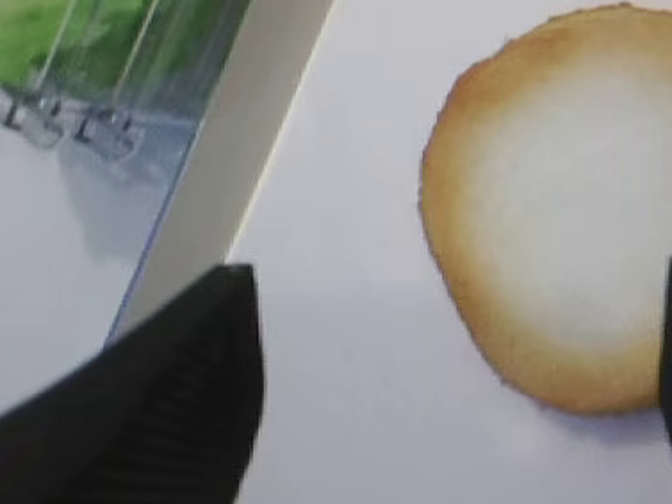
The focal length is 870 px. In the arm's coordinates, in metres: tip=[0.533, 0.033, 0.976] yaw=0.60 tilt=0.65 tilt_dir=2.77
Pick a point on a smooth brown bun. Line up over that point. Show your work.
Smooth brown bun: pixel (619, 141)
Spot straight below the gripper: (582, 329)
Gap right in the image ~ 0.009 m
Gap up in the image ~ 0.040 m
Image right, in the arm's axes = (cos(yaw), sin(yaw)) = (cos(0.60), sin(0.60)) = (0.825, 0.565)
Image up, in the arm's axes = (-sin(yaw), cos(yaw)) = (-0.565, 0.825)
Move = gap right * image right + gap up * image up = 0.009 * (0.825, 0.565) + 0.040 * (-0.565, 0.825) = (-0.015, 0.038) m
Target = tip + move = (0.533, 0.033) + (-0.015, 0.038) = (0.518, 0.071) m
Distance to move = sqrt((-0.015)**2 + 0.038**2) = 0.041 m
Lined up already (within 0.02 m)? 0.041 >= 0.02, so no
